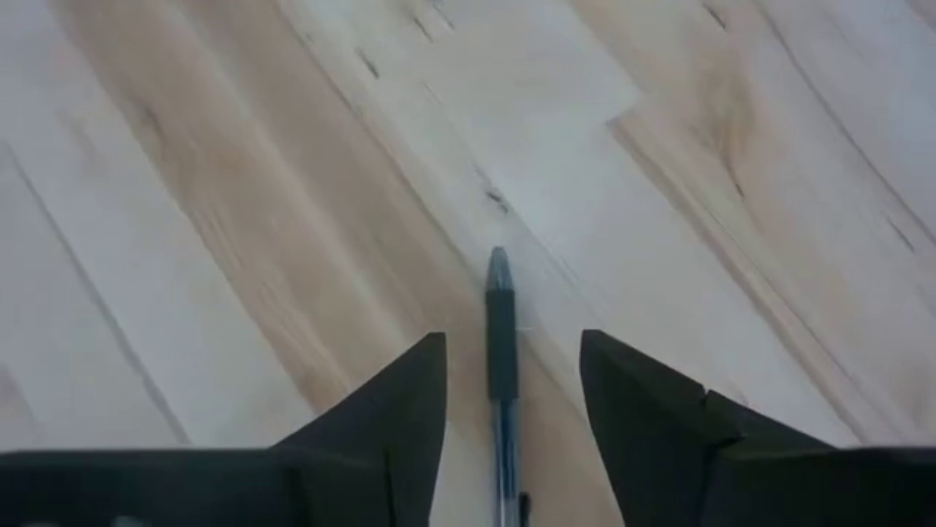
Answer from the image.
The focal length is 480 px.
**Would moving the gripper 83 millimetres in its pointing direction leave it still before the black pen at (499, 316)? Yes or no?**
No.

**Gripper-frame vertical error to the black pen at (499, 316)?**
Down 22 millimetres.

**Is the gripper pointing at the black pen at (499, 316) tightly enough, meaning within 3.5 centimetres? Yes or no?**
Yes.

